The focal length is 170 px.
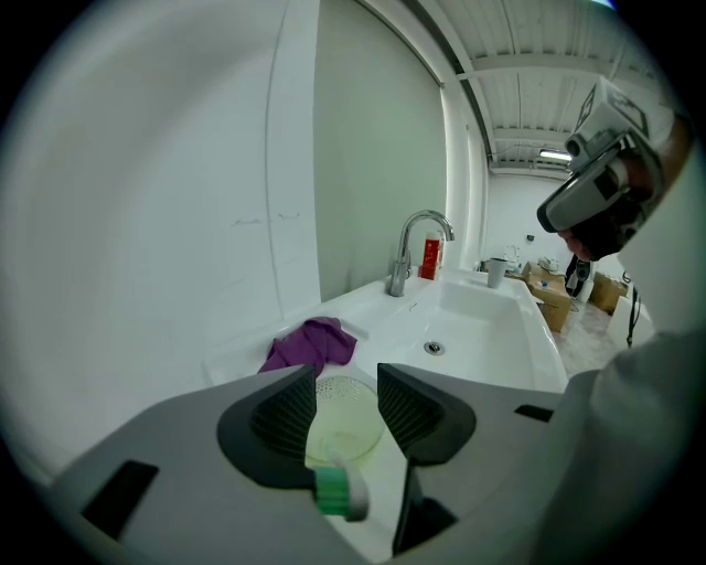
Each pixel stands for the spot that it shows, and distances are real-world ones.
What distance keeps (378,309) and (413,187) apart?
2.613ft

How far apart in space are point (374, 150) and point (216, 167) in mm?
624

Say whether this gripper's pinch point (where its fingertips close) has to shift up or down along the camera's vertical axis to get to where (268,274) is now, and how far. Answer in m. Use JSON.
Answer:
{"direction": "up", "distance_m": 0.070}

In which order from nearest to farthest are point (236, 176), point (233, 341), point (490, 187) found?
point (236, 176) → point (233, 341) → point (490, 187)

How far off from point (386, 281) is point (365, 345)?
0.281 meters

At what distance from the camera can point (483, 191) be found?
2.310 meters

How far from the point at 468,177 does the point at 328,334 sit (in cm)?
180.7

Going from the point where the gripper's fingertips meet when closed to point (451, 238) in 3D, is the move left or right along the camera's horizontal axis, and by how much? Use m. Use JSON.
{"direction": "right", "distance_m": 0.249}

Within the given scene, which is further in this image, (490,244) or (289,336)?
(490,244)

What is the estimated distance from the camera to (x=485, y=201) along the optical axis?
7.852 ft

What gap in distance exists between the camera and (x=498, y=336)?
515mm

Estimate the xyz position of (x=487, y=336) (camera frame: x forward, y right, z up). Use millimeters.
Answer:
(526, 523, -204)

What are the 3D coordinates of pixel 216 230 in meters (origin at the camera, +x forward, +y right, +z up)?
(0.210, -0.209, 0.083)

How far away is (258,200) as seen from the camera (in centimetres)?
24.4

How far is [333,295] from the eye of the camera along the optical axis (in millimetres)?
611

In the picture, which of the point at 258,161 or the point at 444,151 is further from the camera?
the point at 444,151

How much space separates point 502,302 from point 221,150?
3.098ft

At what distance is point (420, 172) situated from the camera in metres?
0.892

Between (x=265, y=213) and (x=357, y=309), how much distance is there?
0.316 metres

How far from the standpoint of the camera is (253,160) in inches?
8.52

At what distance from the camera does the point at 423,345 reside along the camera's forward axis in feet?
1.679

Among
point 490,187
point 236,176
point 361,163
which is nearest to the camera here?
point 236,176

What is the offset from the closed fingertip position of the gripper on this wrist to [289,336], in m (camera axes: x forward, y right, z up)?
(0.179, -0.123, -0.044)

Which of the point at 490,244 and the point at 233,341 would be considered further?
the point at 490,244

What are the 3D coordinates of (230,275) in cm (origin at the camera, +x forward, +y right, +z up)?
(23.9, -20.2, 1.3)

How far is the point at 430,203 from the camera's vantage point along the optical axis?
107.1 centimetres

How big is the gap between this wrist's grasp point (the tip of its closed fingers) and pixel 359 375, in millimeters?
205
